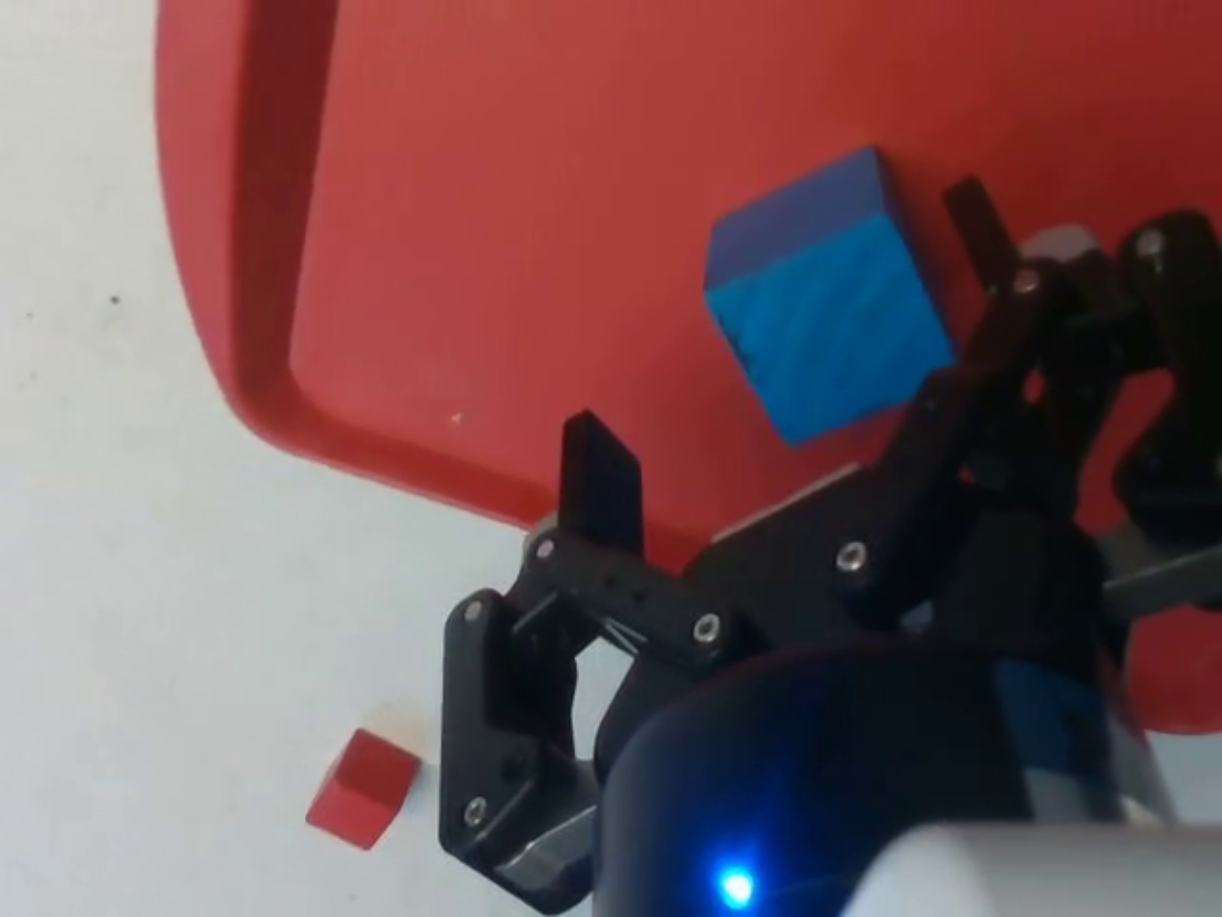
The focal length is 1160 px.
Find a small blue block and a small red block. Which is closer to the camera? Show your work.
Small blue block: at (816, 297), depth ≈ 28.2 cm
Small red block: at (367, 784), depth ≈ 45.2 cm
Comparison: 28.2 < 45.2
Closer to the camera: small blue block
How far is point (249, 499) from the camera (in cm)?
40.6
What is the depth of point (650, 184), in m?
0.321
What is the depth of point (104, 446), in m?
0.400
